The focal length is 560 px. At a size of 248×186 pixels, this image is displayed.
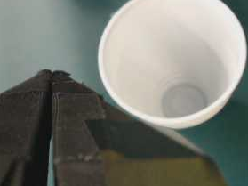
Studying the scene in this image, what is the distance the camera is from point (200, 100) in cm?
35.7

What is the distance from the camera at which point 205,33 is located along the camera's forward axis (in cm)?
33.1

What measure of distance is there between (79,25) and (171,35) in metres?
0.083

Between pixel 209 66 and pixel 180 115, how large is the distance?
3.6 centimetres

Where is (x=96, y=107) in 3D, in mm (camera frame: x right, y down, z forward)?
(-5, 2, 95)

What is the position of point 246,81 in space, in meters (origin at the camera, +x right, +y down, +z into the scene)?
(0.077, -0.007, 0.357)

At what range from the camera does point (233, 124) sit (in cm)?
34.7

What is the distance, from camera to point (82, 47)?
390mm

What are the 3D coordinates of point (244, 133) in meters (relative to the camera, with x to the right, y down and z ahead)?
(0.073, 0.025, 0.343)

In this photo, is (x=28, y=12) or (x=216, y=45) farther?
(x=28, y=12)

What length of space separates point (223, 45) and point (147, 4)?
4.9 centimetres

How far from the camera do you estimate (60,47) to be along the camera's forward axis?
1.293 ft

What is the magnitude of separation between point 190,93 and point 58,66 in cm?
9.4

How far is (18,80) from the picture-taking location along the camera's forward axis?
1.280 ft

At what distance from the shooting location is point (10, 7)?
1.369ft

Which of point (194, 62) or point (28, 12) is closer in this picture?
point (194, 62)

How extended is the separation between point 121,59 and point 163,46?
0.036m

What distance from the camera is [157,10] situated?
32.5 cm

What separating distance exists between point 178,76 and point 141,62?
3.3 centimetres

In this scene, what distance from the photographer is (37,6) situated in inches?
16.24
